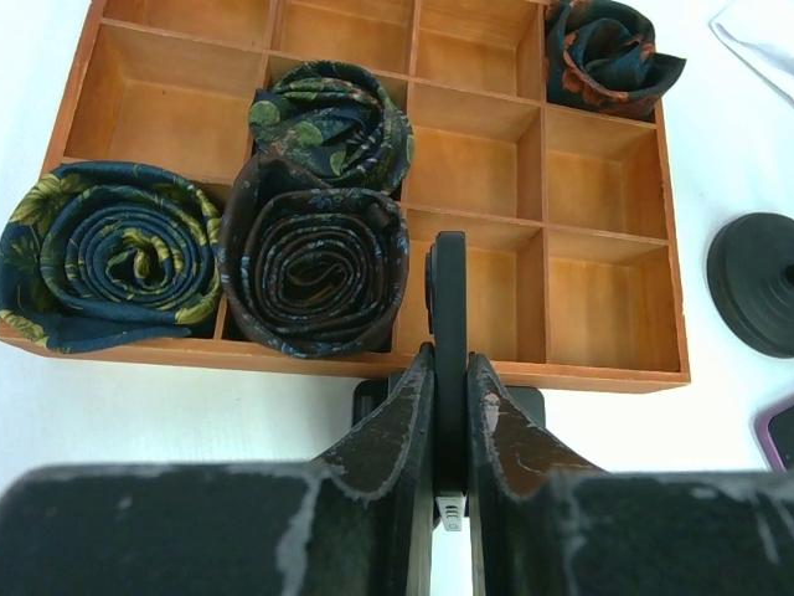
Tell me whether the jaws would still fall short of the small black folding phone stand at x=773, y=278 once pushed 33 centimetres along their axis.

no

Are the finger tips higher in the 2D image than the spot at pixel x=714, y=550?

yes

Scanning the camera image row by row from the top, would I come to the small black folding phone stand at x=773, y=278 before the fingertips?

yes

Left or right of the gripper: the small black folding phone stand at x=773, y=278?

right

